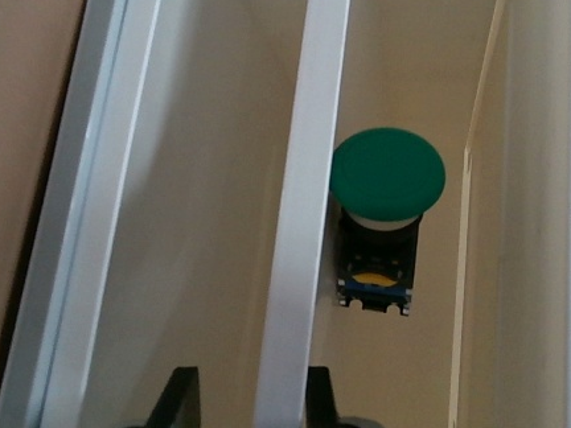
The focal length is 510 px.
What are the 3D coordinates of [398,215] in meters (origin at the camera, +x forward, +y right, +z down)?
(0.161, 0.035, 0.001)

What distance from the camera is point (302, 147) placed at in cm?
14.0

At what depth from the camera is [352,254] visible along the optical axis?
18.7cm

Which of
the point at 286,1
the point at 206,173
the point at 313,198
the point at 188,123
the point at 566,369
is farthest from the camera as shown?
the point at 286,1

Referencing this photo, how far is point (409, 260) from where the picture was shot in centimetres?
18.6

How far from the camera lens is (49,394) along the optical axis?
143 mm

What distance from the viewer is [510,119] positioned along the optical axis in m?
0.193

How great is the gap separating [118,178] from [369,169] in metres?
0.078

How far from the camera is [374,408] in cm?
36.4

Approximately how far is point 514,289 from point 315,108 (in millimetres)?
85

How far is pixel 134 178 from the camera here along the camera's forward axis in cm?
16.2

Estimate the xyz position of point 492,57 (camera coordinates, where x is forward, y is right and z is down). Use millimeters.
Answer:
(261, 106, -81)

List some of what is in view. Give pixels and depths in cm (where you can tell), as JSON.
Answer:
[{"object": "drawer", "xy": [386, 77]}, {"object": "button", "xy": [383, 215], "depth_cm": 16.1}]

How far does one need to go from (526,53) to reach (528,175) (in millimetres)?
45

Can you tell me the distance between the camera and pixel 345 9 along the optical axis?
0.145 m

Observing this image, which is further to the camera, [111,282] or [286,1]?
[286,1]

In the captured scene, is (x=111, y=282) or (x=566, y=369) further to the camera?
(x=111, y=282)
